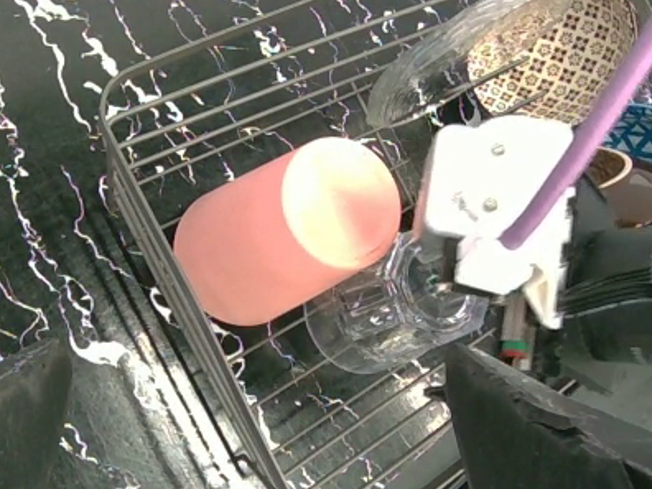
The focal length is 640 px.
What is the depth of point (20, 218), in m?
0.379
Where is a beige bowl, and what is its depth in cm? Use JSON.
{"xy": [572, 63], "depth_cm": 45.8}
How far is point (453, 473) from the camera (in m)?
0.451
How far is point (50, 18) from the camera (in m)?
0.409
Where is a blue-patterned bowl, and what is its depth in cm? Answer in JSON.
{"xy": [649, 134], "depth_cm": 43.3}
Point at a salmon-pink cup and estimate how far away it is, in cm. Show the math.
Location: (308, 219)
Edges: (259, 166), (322, 292)
Span in pixels = √((322 − 259)² + (292 − 166)²) = 141 px
Physical span ≈ 6.6 cm
Depth = focal length × physical span ÷ span in pixels = 640 × 6.6 ÷ 141 = 30.0 cm
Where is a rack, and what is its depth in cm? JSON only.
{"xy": [297, 48], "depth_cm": 46.6}
